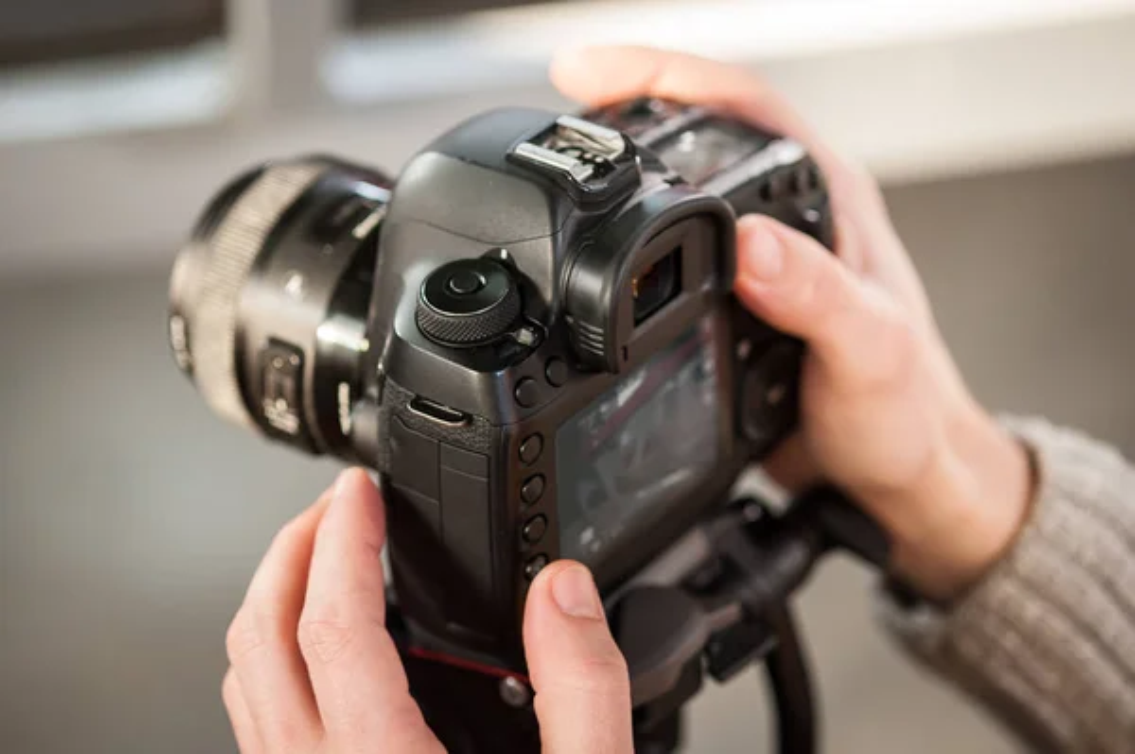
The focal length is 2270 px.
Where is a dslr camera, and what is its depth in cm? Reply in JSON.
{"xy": [509, 342], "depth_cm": 56.9}
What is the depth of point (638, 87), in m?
0.695
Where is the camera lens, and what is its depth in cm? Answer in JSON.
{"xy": [282, 297], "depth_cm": 63.9}
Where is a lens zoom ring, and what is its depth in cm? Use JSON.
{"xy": [233, 278], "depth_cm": 65.0}
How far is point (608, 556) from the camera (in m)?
0.619
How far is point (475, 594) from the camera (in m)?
0.590
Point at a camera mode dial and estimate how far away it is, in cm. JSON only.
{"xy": [468, 303], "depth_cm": 56.7}
